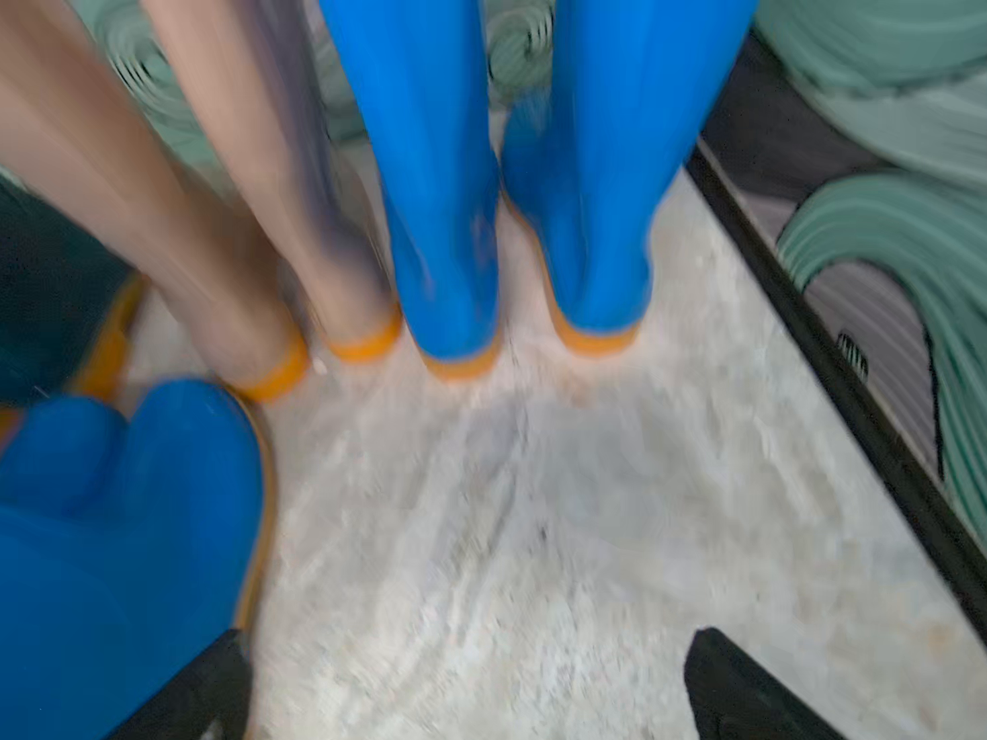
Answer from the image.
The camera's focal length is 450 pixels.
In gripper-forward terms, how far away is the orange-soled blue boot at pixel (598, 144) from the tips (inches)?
6.2 inches
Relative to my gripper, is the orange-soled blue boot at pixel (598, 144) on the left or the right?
right
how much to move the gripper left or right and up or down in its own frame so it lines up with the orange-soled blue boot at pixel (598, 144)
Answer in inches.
2.3 inches right; 3.6 inches up
